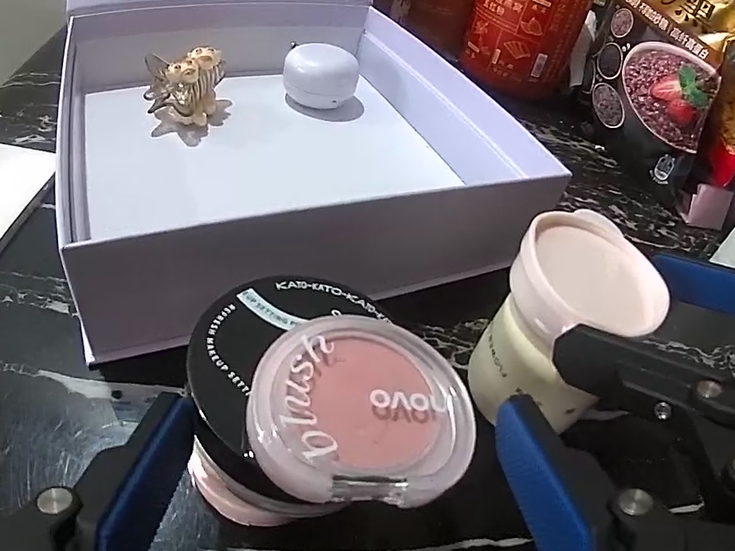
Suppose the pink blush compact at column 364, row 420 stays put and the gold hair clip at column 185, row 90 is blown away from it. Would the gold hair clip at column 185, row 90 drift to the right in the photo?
no
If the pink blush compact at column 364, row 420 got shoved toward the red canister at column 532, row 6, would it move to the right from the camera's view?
yes
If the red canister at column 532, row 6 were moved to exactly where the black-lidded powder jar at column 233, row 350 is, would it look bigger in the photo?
yes
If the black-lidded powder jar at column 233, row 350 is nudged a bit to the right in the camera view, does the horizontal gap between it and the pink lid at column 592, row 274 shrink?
yes
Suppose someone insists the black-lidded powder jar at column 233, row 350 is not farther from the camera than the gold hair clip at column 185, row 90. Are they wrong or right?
right
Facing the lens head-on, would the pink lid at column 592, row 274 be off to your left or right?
left
